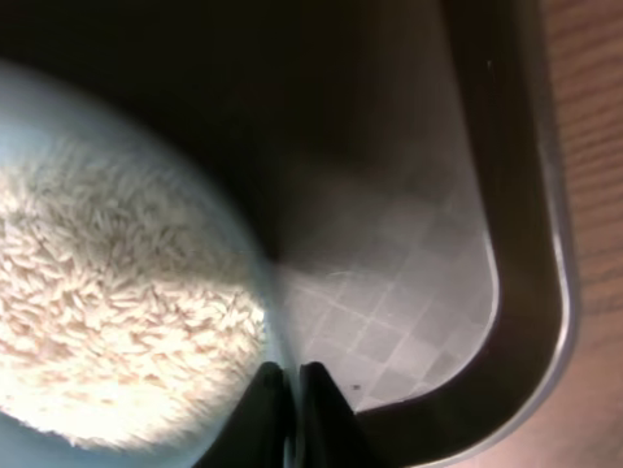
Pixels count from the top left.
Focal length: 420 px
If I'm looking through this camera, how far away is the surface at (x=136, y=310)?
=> Relative to the camera, the surface at (x=136, y=310) sits at a depth of 12 centimeters.
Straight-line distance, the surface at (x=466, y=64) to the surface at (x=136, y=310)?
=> A string stretched from the surface at (x=466, y=64) to the surface at (x=136, y=310) would measure 11 centimeters.
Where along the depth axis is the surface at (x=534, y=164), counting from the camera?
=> Relative to the camera, the surface at (x=534, y=164) sits at a depth of 11 centimeters.
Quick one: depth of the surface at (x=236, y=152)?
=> The z-distance from the camera to the surface at (x=236, y=152) is 11 centimeters.
